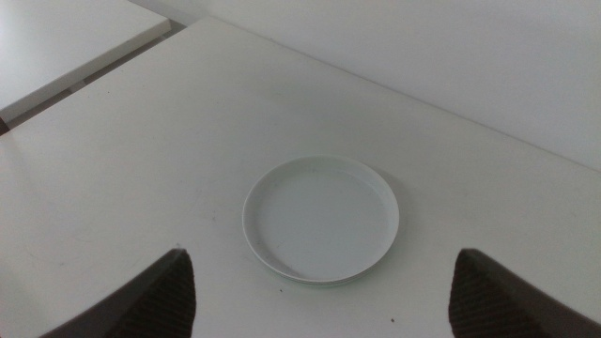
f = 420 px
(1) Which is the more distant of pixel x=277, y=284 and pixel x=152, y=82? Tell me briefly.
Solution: Pixel x=152, y=82, by depth.
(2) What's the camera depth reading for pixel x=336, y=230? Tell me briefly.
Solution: Approximately 20.2 inches.
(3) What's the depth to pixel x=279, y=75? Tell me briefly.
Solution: Pixel x=279, y=75 sits about 29.3 inches away.
